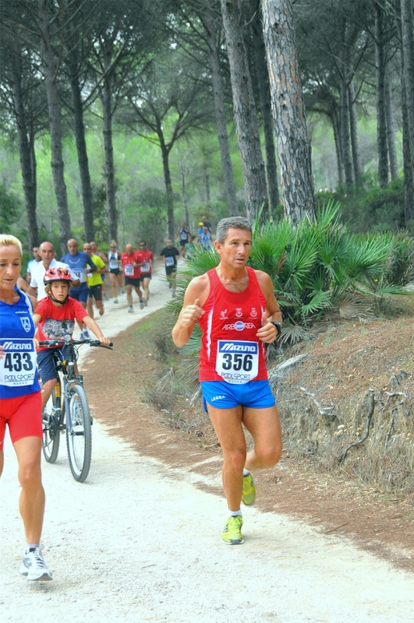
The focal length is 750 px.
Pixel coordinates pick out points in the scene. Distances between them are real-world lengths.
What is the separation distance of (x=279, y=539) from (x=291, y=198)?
6.87 m

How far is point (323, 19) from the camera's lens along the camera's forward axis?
85.4ft

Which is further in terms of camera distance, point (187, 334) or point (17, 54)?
point (17, 54)

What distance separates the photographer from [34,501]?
4.24 m

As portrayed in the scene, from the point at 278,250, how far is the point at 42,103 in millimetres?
23635

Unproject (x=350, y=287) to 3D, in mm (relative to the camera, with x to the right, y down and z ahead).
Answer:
(1814, -301, 9422)

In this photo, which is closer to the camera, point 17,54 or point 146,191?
point 17,54

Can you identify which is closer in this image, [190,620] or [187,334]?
[190,620]

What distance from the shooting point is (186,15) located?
78.4 feet

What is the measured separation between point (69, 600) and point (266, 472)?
292 cm

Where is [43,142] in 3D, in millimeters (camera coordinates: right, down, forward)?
(-8349, -8647, 38000)

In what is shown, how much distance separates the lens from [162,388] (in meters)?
10.9

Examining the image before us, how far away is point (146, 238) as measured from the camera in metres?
43.0

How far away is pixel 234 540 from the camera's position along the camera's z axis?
15.6 ft

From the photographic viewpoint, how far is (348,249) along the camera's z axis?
9.52 metres

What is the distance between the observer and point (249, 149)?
14.8 metres

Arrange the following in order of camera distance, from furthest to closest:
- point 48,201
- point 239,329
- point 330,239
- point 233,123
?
point 48,201
point 233,123
point 330,239
point 239,329

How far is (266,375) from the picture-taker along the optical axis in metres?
4.78

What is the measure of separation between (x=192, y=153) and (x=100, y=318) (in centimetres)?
3750

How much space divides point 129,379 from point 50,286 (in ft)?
15.6

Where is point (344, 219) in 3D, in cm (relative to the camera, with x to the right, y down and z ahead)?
(416, -278, 2261)

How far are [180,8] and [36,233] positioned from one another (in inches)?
436

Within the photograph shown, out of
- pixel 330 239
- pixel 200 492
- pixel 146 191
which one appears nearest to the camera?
pixel 200 492
